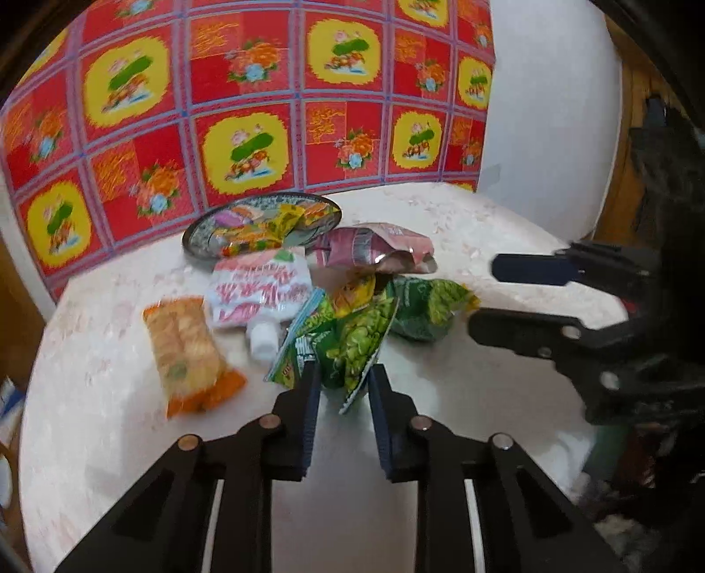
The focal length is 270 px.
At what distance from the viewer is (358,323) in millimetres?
127

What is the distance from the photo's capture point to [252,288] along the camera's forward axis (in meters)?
0.163

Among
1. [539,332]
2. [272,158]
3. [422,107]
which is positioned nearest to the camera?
[539,332]

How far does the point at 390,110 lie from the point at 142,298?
0.422 meters

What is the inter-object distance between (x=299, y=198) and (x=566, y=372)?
1.091 feet

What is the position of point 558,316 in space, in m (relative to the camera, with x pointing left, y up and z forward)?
(-0.088, -0.007, 0.083)

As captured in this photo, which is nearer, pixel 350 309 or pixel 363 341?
pixel 363 341

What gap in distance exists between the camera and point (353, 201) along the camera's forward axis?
35.3cm

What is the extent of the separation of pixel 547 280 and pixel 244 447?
0.572 feet

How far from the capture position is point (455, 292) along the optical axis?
0.147 meters

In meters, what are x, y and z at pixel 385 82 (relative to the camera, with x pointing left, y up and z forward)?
(-0.068, 0.333, 0.309)

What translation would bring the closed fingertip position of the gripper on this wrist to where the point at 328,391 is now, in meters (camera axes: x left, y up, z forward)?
(0.007, -0.014, 0.010)

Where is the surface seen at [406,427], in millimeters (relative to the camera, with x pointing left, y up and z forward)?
(-21, -40, 77)

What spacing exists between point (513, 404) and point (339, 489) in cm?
10.9

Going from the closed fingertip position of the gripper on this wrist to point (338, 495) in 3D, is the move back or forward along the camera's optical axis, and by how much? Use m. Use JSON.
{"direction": "back", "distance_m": 0.033}

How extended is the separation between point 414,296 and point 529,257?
78 mm

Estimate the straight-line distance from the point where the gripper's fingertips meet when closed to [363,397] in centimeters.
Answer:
2.2

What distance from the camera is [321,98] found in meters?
0.294

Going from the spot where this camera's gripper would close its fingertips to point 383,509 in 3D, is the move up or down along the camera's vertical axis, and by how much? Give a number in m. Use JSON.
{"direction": "down", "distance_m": 0.058}

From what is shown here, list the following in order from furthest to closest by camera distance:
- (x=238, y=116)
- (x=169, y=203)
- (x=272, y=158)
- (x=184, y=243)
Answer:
(x=272, y=158) > (x=169, y=203) > (x=238, y=116) > (x=184, y=243)

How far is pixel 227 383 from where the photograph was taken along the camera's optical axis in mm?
124

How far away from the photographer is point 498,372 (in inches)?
5.73

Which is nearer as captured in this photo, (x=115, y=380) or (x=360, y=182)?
(x=115, y=380)

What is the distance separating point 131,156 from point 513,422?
1.451 feet

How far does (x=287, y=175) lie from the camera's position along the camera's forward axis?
1.140 feet

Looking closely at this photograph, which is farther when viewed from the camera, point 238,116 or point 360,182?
point 360,182

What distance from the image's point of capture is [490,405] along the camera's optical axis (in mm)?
129
